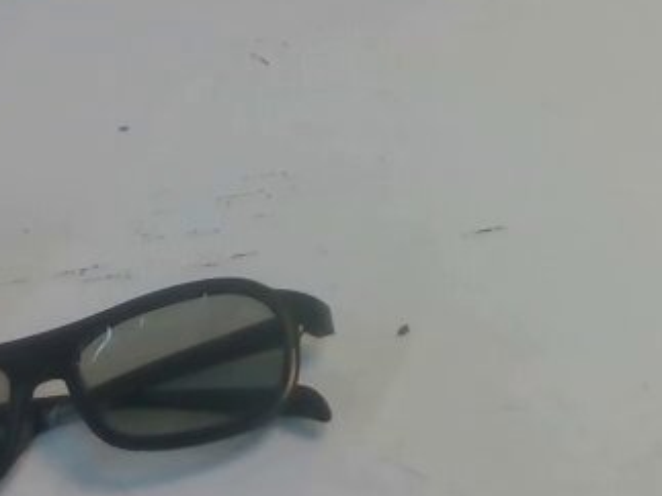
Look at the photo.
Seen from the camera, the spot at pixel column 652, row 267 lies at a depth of 38 centimetres.
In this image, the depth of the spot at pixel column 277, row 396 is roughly 36 centimetres.
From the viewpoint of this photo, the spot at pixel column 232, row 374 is 37 centimetres away.
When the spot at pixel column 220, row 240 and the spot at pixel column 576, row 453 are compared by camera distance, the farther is the spot at pixel column 220, row 240.
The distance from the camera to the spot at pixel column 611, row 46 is 48 centimetres.
